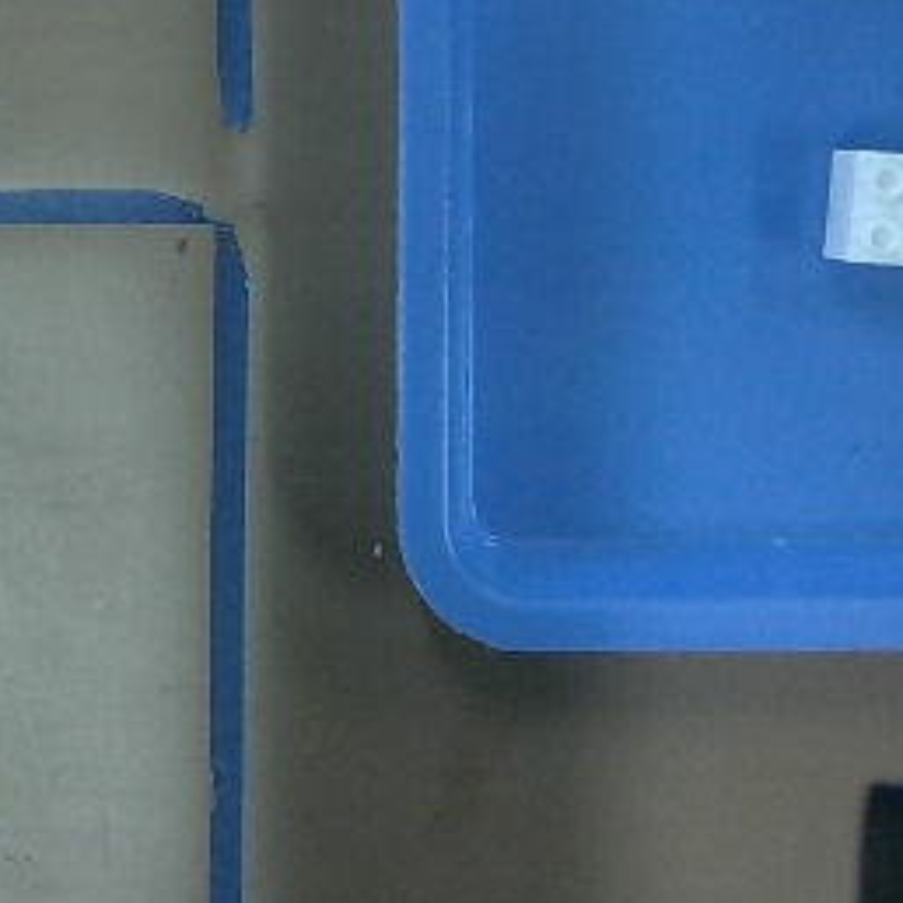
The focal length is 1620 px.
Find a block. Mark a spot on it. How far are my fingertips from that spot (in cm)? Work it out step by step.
Where the fingertips would meet: at (372, 805), depth ≈ 16.0 cm
Block: at (894, 201), depth ≈ 46.1 cm
Forward = object depth - fingertip depth = 46.1 - 16.0 = 30.1 cm
Right of the fingertips ≈ 17.1 cm
Down from the fingertips ≈ -6.4 cm
Total distance = sqrt(forward^2 + right^2 + down^2) = sqrt(30.1^2 + 17.1^2 + (-6.4)^2) = 35.2 cm
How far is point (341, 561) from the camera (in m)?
0.49
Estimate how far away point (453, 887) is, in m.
0.49
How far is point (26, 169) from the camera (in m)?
0.48
